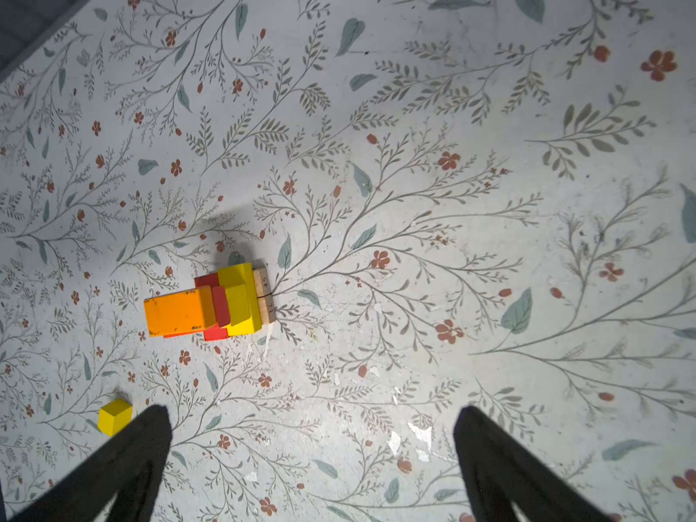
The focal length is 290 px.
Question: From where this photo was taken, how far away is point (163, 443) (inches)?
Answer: 3.4 in

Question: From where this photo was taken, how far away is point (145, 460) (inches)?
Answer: 3.0 in

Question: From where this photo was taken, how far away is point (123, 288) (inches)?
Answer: 13.2 in

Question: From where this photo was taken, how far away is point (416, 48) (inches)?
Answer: 9.4 in

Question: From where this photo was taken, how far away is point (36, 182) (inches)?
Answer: 14.4 in

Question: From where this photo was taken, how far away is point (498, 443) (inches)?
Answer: 3.2 in

